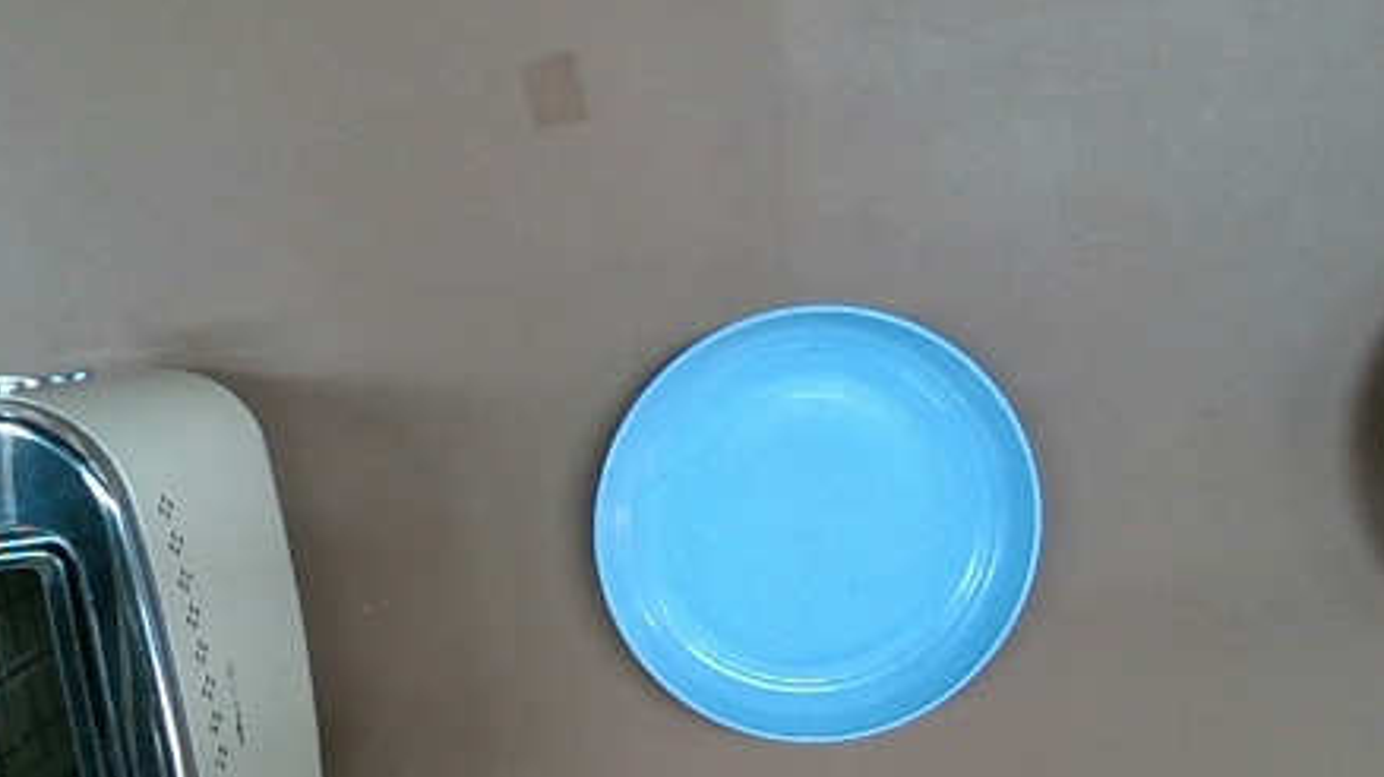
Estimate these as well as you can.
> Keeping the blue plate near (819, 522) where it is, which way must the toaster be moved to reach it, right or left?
right
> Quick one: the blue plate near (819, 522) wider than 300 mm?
no
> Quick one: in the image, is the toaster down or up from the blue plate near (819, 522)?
down
